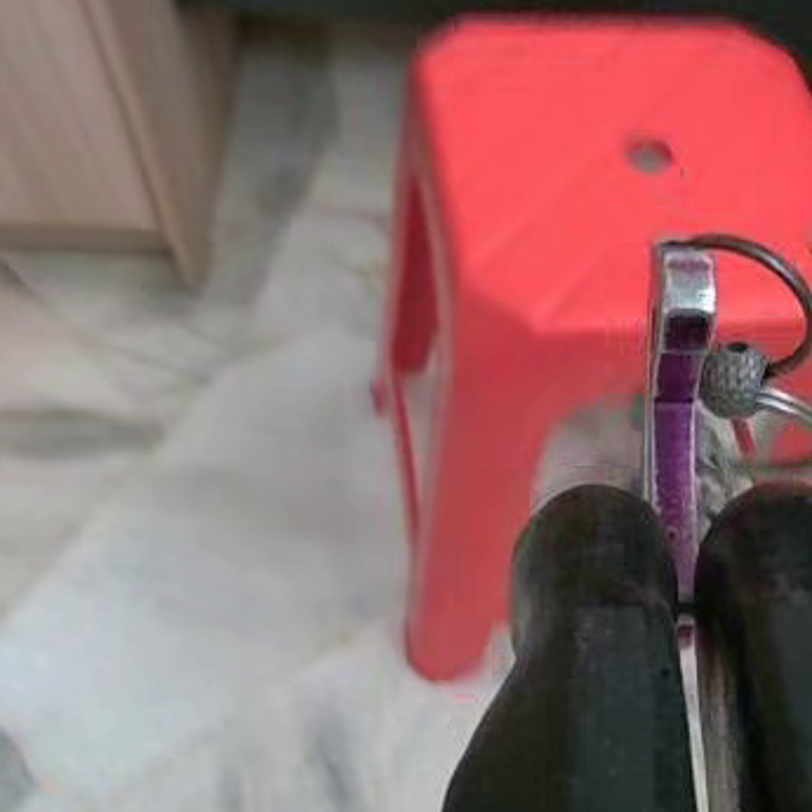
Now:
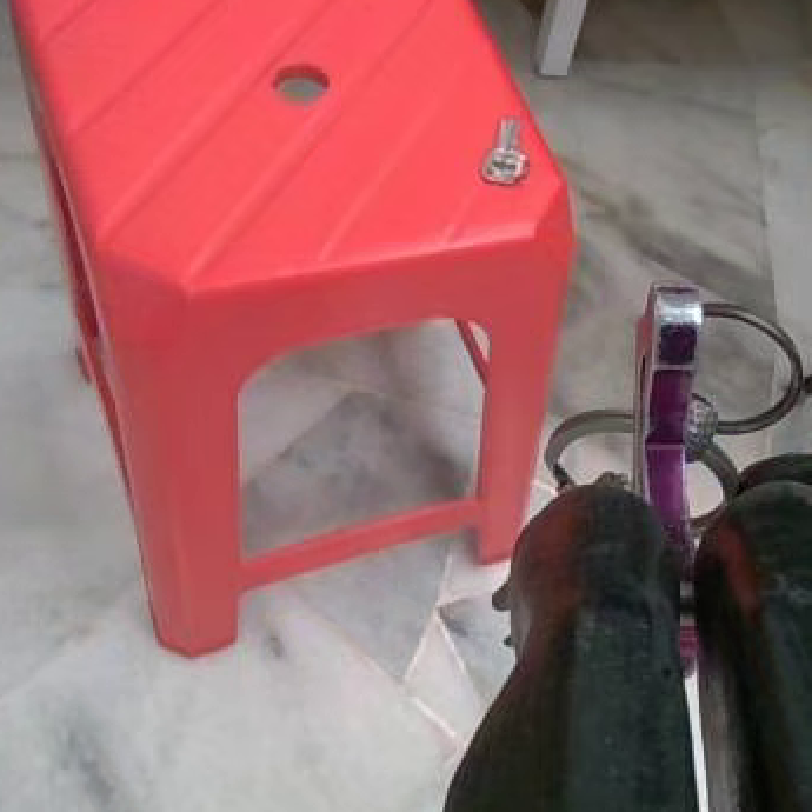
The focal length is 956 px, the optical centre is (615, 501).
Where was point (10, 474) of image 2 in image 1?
[304, 488]
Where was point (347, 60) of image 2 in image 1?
[692, 136]
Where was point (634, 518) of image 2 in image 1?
on the gripper
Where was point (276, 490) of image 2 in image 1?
hidden
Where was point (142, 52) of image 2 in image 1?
[516, 118]
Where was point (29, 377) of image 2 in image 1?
[331, 404]
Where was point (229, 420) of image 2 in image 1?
[535, 456]
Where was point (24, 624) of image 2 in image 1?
[296, 626]
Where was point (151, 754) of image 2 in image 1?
[388, 768]
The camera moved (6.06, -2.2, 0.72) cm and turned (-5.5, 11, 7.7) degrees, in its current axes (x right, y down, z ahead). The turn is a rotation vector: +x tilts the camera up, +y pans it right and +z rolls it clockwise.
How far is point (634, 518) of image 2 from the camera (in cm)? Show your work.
Match in image 1: it moves with the camera, so can't triangulate
Depth ≈ 9.2 cm
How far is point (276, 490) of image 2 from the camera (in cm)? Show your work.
Match in image 1: hidden, so can't triangulate
Depth ≈ 90.3 cm
